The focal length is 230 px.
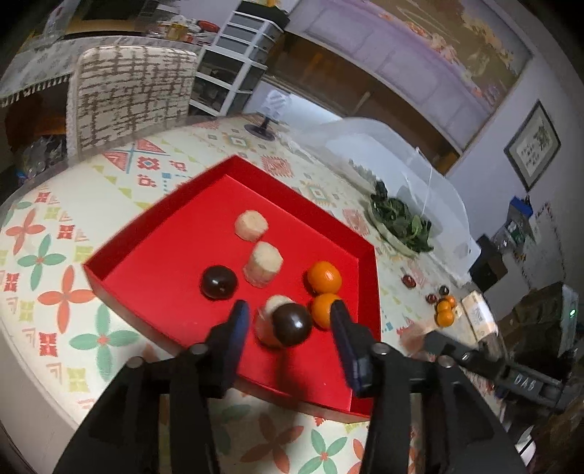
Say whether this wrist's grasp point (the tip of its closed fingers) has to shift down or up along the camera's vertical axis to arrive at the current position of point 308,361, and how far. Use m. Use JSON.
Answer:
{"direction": "down", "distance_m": 0.062}

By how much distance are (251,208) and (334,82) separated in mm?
1529

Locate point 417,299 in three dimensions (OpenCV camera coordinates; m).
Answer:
(0.233, 0.095, 0.357)

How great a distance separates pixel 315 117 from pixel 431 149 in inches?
40.60

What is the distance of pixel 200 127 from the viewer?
1.181 feet

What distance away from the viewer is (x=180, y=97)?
487 mm

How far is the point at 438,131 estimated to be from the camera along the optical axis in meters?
1.19

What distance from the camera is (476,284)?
52.59 inches

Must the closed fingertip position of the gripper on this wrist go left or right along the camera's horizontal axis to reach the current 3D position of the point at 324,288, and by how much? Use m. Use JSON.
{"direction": "right", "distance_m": 0.033}

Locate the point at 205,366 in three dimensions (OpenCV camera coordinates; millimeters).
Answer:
(-31, 44, 70)

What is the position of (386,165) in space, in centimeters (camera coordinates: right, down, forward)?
(28.1, -23.9, 58.0)

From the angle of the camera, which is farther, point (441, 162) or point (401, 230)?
point (441, 162)

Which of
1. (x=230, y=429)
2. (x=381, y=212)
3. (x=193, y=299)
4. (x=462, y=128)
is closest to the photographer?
(x=230, y=429)

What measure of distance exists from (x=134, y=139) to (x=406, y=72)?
154.1cm

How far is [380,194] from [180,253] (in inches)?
16.66

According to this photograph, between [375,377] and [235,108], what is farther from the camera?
[235,108]

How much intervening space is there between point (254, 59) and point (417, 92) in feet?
3.45

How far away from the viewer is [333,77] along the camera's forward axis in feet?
4.04

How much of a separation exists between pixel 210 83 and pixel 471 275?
2.32 m

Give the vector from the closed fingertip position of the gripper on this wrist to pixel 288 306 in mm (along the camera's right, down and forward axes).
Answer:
(-1, 3, 9)

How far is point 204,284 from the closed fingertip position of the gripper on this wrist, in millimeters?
67

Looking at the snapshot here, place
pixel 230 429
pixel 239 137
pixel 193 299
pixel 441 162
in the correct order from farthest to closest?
pixel 441 162, pixel 239 137, pixel 193 299, pixel 230 429

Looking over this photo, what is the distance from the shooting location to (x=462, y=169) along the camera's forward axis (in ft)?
3.88

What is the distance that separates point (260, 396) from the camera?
12.7 centimetres

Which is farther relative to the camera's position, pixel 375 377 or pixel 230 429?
pixel 230 429

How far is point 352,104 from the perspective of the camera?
1.30 metres

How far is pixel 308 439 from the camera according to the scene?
0.407ft
